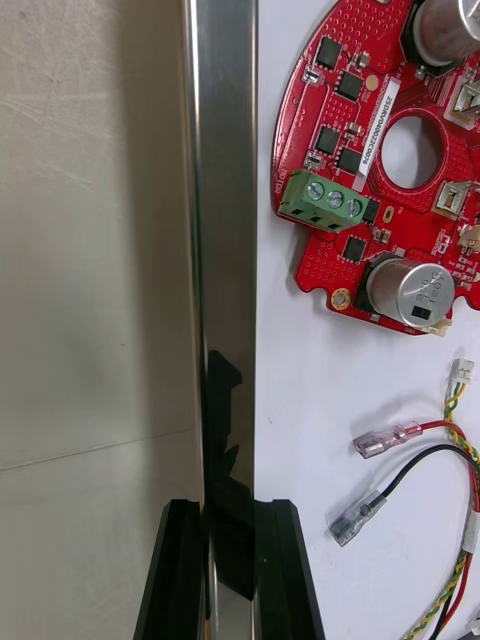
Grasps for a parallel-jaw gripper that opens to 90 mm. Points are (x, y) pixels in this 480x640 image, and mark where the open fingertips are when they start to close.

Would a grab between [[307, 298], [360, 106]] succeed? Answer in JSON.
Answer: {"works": true}

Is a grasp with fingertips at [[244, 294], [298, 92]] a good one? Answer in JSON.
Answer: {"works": false, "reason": "slips"}

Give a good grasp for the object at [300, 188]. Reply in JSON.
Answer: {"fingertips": [[297, 260], [342, 144]]}

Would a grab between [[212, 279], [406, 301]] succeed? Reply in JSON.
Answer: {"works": false, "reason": "finger_hits_object"}

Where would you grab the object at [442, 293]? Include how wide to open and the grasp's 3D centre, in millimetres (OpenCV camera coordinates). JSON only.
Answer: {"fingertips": [[375, 347], [423, 223]], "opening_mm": 41, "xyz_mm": [53, -10, 125]}

